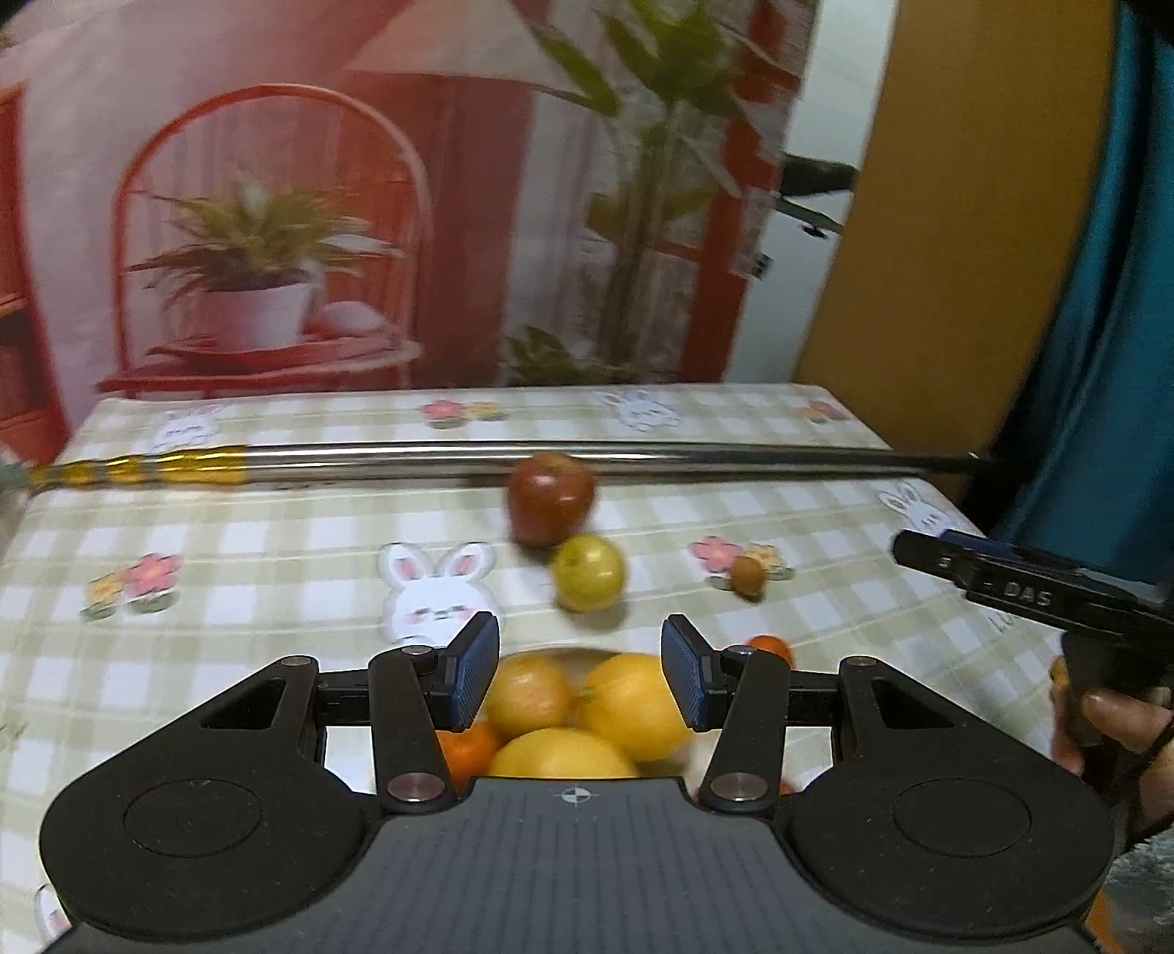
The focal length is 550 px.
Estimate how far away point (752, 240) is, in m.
0.753
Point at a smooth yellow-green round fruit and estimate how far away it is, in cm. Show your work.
Pixel: (588, 568)
Edges: (581, 535), (597, 610)
Size in the image = sqrt((597 - 581)^2 + (610 - 535)^2) = 77 px
True size ≈ 4.7 cm
Distance = focal length * true size / size in the image = 550 * 4.7 / 77 = 33.6 cm
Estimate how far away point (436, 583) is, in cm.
34.1
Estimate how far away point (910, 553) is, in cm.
24.6
